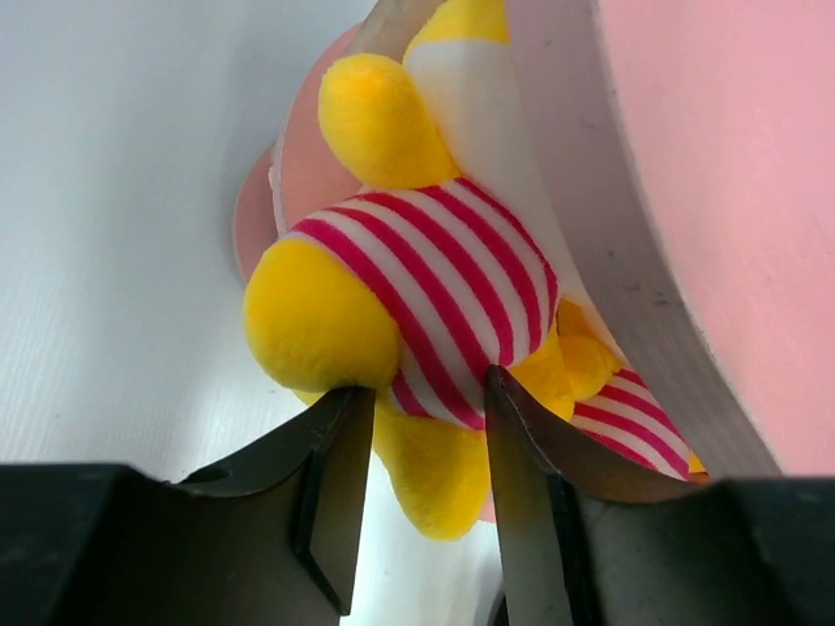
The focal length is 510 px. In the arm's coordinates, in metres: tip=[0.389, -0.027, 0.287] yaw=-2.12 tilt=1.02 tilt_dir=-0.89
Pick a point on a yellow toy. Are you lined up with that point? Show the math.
Yellow toy: pixel (424, 281)
Spot straight below the gripper: (427, 379)
Offset right in the image ~ -0.010 m
Offset up in the image ~ 0.026 m
Image right, in the arm's axes = (cos(yaw), sin(yaw)) = (cos(-2.12), sin(-2.12)) = (-0.522, -0.853)
Image up, in the arm's axes = (-sin(yaw), cos(yaw)) = (0.853, -0.522)
Move = offset right * image right + offset up * image up = -0.010 * (-0.522, -0.853) + 0.026 * (0.853, -0.522) = (0.027, -0.005) m
Target = tip + move = (0.389, -0.027) + (0.027, -0.005) = (0.416, -0.032) m
Length of the move = sqrt(0.027**2 + (-0.005)**2) = 0.027 m
Lined up (within 0.02 m)? 0.027 >= 0.02, so no
